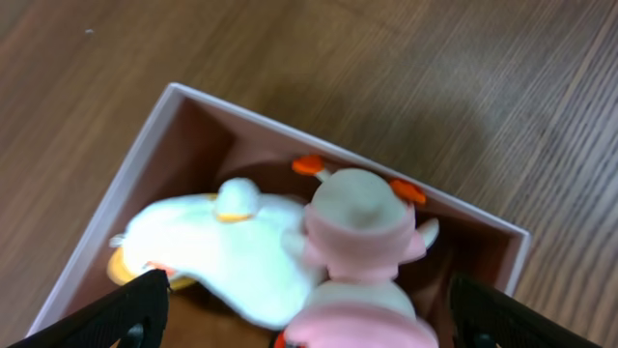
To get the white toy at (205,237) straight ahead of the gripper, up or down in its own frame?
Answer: down
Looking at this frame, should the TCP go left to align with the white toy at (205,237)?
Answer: yes
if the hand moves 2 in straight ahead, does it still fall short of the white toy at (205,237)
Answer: yes
